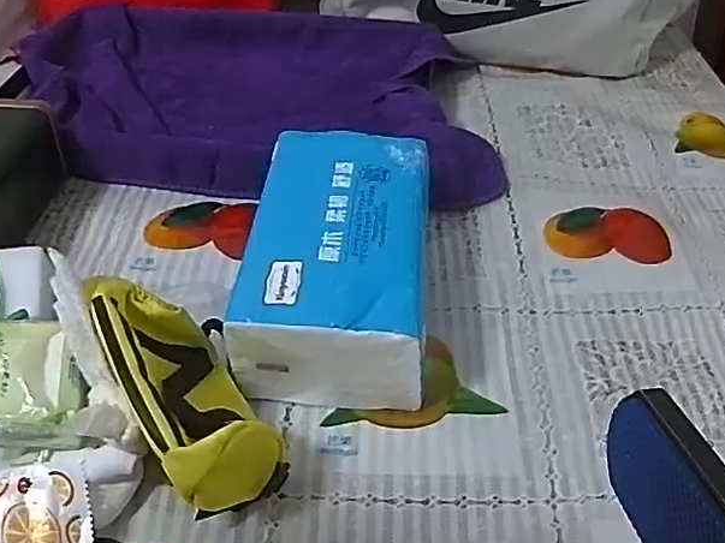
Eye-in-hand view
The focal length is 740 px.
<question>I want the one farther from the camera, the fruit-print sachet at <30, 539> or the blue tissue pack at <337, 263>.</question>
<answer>The blue tissue pack.</answer>
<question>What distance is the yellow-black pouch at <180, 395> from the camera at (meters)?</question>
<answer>0.287 meters.</answer>
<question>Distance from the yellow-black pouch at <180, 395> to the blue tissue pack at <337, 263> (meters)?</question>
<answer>0.098 meters.</answer>
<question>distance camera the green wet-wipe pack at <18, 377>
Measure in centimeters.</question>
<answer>29.5 centimeters.</answer>
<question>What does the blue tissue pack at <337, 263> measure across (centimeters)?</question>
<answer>8.8 centimeters.</answer>
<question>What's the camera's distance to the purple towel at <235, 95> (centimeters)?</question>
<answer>58.8 centimeters.</answer>
